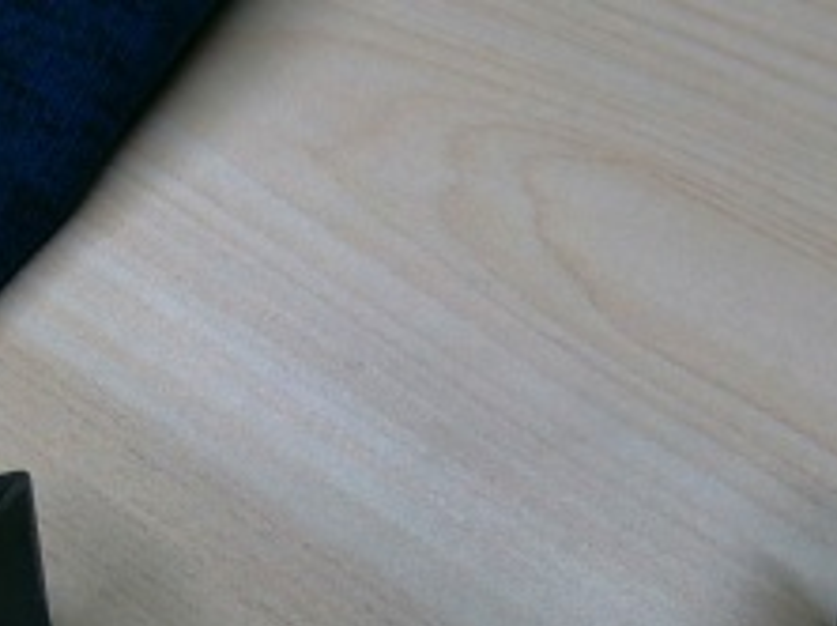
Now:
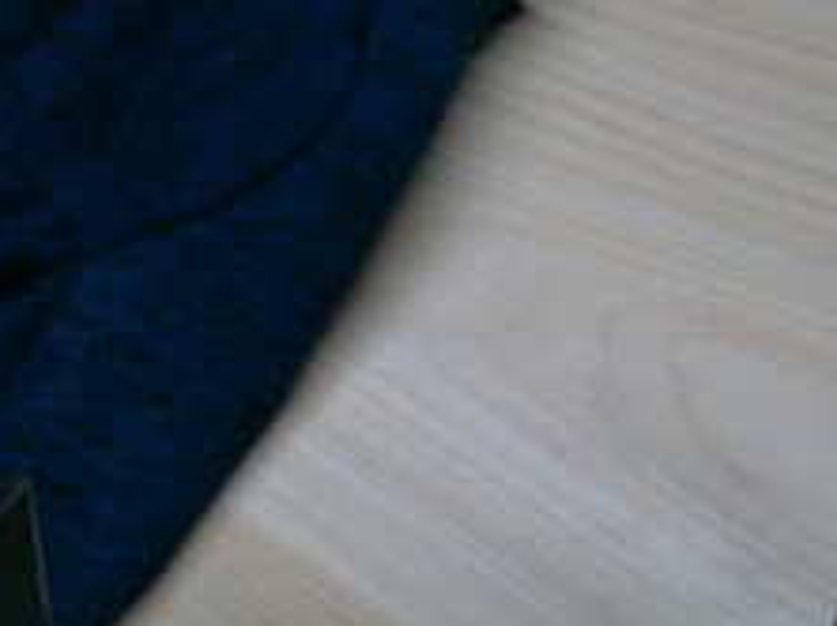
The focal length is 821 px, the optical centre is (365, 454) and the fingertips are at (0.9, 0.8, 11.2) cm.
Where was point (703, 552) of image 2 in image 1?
[555, 375]
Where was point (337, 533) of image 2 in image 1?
[126, 351]
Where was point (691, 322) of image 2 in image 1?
[550, 142]
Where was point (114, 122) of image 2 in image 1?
out of view
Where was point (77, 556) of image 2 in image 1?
out of view
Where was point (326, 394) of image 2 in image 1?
[127, 203]
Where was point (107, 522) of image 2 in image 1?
out of view
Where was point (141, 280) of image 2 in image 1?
out of view
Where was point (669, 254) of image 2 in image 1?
[528, 75]
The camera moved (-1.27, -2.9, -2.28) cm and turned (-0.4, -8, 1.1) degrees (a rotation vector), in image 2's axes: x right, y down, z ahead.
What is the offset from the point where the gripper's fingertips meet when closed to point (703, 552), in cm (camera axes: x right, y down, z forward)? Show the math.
Match in image 1: (555, 375)
Lens distortion: small
Corrected for the turn = (555, 375) rotated by (0.4, 8, -1.1) degrees = (679, 361)
Disparity in y = 361 − 552 = -191 px
Pixels from centre = 361 − 454 = -93 px
Depth = (focal length × move down − pixels from centre × move ahead) ÷ disparity = (821 × (-2.9) − (-93) × (-2.28)) ÷ (-191) = (-2380.9 − 212.04) ÷ (-191) = -2592.94 ÷ (-191) = 13.6 cm
Right of the camera = (x − centre x) × depth ÷ focal length = (703 − 365) × 13.6 ÷ 821 = 5.6 cm
Down from the camera = (y − centre y) × depth ÷ focal length = (552 − 454) × 13.6 ÷ 821 = 1.6 cm
Offset = (right, down, depth) − fingertips = (5.6, 1.6, 13.6) − (0.9, 0.8, 11.2) = (4.7, 0.8, 2.4) cm
If I closed now, would that point be between the fingertips? no
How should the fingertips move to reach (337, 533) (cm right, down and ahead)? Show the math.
Match in image 1: (126, 351)
Lens distortion: small
Corrected for the turn = (126, 351) rotated by (0.4, 8, -1.1) degrees = (244, 352)
Disparity in y = 352 − 533 = -181 px
Pixels from centre = 352 − 454 = -102 px
Depth = (focal length × move down − pixels from centre × move ahead) ÷ disparity = (821 × (-2.9) − (-102) × (-2.28)) ÷ (-181) = (-2380.9 − 232.56) ÷ (-181) = -2613.46 ÷ (-181) = 14.4 cm
Right of the camera = (x − centre x) × depth ÷ focal length = (337 − 365) × 14.4 ÷ 821 = -0.5 cm
Down from the camera = (y − centre y) × depth ÷ focal length = (533 − 454) × 14.4 ÷ 821 = 1.4 cm
Offset = (right, down, depth) − fingertips = (-0.5, 1.4, 14.4) − (0.9, 0.8, 11.2) = (-1.4, 0.6, 3.2) cm
If I closed now, would that point be between the fingertips? no
